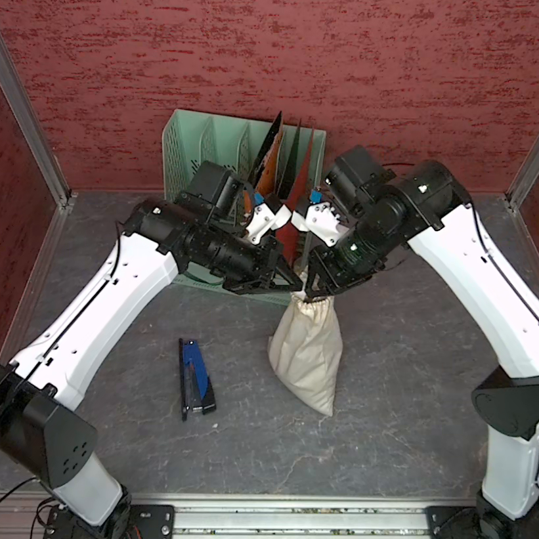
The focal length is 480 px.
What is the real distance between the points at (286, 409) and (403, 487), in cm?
23.4
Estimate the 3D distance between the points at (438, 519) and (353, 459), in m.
0.156
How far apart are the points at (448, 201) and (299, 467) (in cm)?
56.0
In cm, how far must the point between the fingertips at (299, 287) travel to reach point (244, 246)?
12.1
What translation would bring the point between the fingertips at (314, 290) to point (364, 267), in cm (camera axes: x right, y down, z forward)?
5.5, -4.1, -10.1
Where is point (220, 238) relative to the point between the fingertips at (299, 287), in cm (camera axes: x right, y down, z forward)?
-10.7, -7.3, -9.0
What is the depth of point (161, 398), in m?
0.893
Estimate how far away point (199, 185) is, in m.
0.594
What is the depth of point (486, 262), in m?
0.481
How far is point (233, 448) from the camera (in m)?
0.841
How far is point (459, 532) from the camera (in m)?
0.751
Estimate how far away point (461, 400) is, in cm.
90.2
